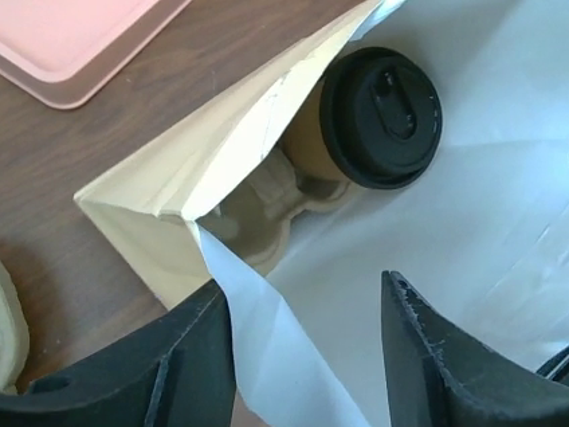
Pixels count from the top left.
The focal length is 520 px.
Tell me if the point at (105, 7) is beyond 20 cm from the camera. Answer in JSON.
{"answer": true}
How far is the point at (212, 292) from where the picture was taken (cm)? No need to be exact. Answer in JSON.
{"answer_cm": 12}
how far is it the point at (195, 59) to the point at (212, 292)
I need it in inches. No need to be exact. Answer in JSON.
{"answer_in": 14}
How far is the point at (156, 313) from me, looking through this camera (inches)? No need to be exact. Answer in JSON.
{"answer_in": 16}
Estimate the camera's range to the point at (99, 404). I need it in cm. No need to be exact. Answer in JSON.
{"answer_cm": 6}
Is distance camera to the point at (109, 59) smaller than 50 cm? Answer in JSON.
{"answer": true}
